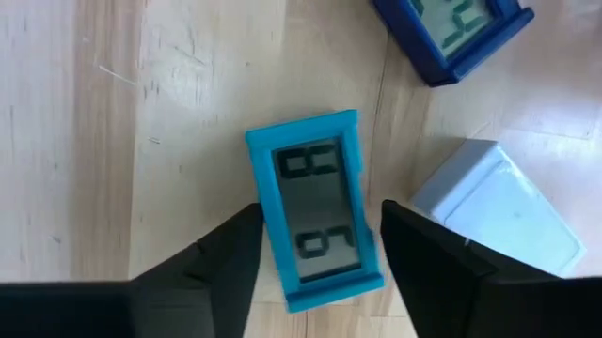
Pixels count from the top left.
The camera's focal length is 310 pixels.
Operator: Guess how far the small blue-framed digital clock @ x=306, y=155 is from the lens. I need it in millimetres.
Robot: 97 mm
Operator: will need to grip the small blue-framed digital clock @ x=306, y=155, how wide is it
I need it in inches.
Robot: 1.2 in
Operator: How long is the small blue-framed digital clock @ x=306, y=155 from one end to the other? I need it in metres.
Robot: 0.062 m
